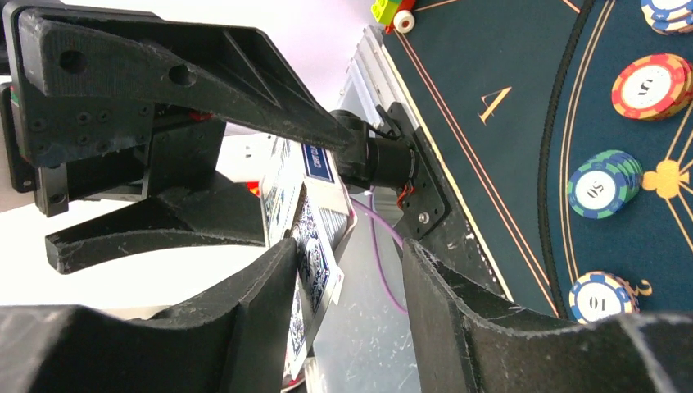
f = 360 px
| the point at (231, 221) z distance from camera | 19.9 cm |
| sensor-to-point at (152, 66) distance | 12.9 cm |
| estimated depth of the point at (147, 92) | 13.3 cm |
